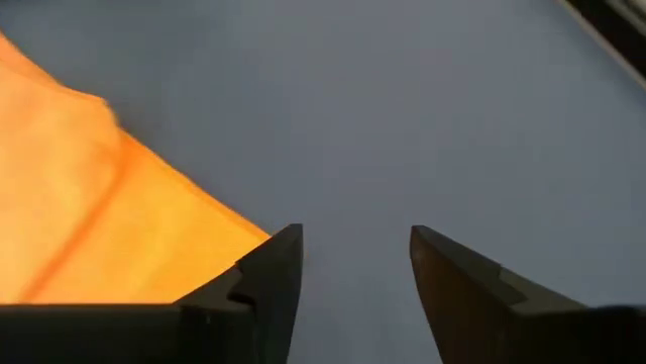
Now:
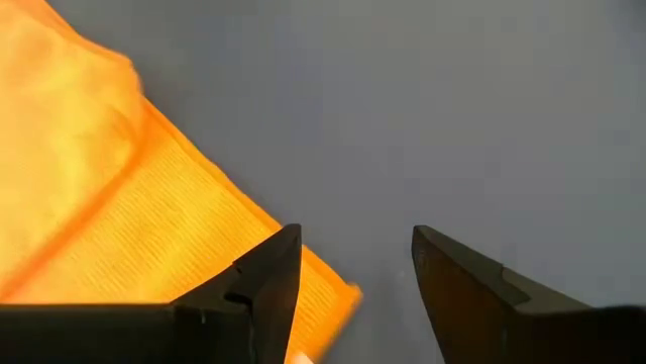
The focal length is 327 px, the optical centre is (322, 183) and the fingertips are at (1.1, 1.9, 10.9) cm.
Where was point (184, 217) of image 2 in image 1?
[165, 225]
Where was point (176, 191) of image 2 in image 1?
[155, 202]
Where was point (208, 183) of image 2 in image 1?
[182, 192]
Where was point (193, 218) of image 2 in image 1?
[171, 223]
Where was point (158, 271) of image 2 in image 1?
[146, 268]
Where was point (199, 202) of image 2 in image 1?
[176, 209]
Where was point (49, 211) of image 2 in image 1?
[53, 229]
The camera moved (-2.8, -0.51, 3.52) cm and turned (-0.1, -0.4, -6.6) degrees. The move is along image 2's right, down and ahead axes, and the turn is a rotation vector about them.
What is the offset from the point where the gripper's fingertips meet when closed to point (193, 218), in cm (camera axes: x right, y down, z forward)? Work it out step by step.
In image 1: (171, 223)
Lens distortion: small
Without the rotation = (171, 223) rotated by (0.1, 0.4, 6.6) degrees = (170, 205)
Shift in x = 170 - 193 = -23 px
Pixels from centre = 170 - 322 = -152 px
Depth = (focal length * move right - pixels from centre * move ahead) / shift = (327 * (-2.8) - (-152) * 3.52) / (-23) = (-915.6 - (-535.04)) / (-23) = -380.56 / (-23) = 16.5 cm
Right of the camera = (x - centre x) * depth / focal length = (193 - 322) * 16.5 / 327 = -6.5 cm
Down from the camera = (y - centre y) * depth / focal length = (218 - 183) * 16.5 / 327 = 1.8 cm
From the fingertips = (right, down, depth) - fingertips = (-6.5, 1.8, 16.5) - (1.1, 1.9, 10.9) = (-7.6, -0.1, 5.6) cm
Between the fingers? no
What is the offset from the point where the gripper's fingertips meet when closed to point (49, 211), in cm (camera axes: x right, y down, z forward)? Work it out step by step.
In image 1: (53, 229)
Lens distortion: small
Without the rotation = (53, 229) rotated by (0.1, 0.4, 6.6) degrees = (53, 197)
Shift in y = 197 - 211 = -14 px
Pixels from centre = 197 - 183 = 14 px
Depth = (focal length * move down - pixels from centre * move ahead) / shift = (327 * (-0.51) - 14 * 3.52) / (-14) = (-166.77 - 49.28) / (-14) = -216.05 / (-14) = 15.4 cm
Right of the camera ~ -13.0 cm
Down from the camera ~ 1.4 cm
From the fingertips = (right, down, depth) - fingertips = (-13.0, 1.4, 15.4) - (1.1, 1.9, 10.9) = (-14.1, -0.5, 4.5) cm
Between the fingers? no
